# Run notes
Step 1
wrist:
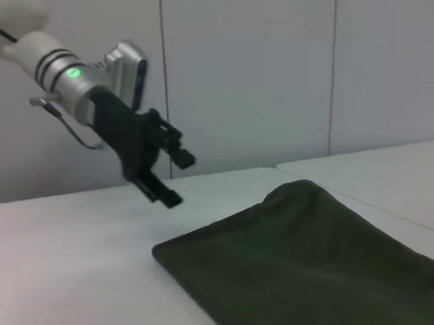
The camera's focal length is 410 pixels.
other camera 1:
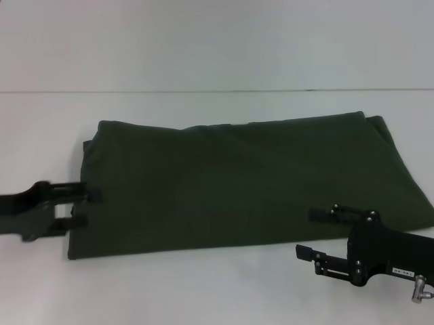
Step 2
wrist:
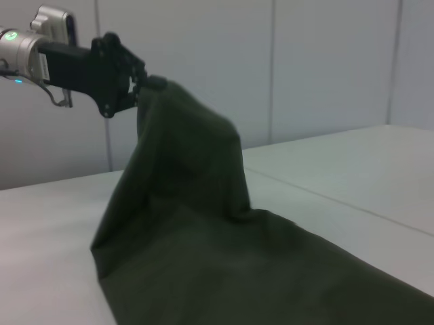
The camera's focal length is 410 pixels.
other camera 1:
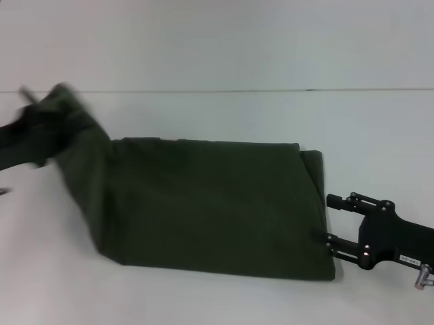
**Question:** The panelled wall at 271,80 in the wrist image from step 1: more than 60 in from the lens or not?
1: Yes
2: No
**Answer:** 2

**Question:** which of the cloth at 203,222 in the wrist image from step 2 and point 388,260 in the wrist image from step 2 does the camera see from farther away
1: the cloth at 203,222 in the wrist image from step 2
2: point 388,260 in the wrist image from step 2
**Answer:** 1

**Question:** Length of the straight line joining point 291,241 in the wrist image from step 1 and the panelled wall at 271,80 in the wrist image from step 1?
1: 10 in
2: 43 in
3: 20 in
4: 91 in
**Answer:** 3

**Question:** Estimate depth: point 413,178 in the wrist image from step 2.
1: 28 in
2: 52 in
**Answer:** 1

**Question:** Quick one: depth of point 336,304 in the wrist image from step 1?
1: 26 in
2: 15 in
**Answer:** 2

